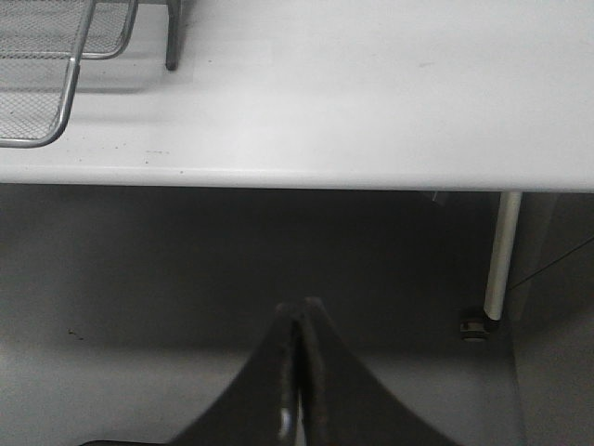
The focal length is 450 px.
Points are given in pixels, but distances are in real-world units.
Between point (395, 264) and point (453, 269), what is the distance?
0.437 ft

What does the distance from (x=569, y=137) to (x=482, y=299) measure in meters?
0.724

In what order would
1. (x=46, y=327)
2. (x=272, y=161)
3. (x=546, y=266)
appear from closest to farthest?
(x=272, y=161)
(x=546, y=266)
(x=46, y=327)

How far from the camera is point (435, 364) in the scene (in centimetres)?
98.9

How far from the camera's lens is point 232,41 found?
44.7 cm

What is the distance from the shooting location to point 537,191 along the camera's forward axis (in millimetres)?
387

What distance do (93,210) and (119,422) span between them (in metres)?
0.511

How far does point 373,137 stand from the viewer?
15.64 inches

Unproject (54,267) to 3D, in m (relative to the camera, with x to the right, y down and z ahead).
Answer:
(-0.601, 0.131, 1.119)

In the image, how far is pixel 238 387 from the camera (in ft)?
0.248

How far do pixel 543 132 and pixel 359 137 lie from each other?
0.157 meters

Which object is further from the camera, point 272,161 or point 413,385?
point 413,385

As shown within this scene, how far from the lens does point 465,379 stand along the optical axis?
97.2cm

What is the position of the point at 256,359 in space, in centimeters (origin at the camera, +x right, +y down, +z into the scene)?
(-0.8, 2.7, 8.5)

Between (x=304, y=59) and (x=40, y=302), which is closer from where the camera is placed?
(x=304, y=59)

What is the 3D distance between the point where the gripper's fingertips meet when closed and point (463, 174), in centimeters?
30.3

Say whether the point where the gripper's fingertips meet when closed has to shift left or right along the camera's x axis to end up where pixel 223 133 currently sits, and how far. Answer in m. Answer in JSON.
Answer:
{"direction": "left", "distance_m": 0.069}

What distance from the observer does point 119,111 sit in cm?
41.7

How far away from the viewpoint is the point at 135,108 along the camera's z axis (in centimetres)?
41.8

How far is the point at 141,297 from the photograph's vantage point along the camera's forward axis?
107.4 cm

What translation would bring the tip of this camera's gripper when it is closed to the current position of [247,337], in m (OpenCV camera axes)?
(-0.120, 0.249, 0.912)

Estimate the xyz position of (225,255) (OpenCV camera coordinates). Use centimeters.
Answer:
(-18.2, 10.3, 109.8)

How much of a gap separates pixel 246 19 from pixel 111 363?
0.853 meters

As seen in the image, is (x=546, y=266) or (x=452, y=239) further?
(x=452, y=239)

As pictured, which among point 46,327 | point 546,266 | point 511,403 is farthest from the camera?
point 46,327

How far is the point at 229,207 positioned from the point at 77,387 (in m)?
0.521

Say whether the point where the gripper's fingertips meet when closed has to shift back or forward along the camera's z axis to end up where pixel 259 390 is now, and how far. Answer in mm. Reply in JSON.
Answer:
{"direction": "back", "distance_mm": 43}
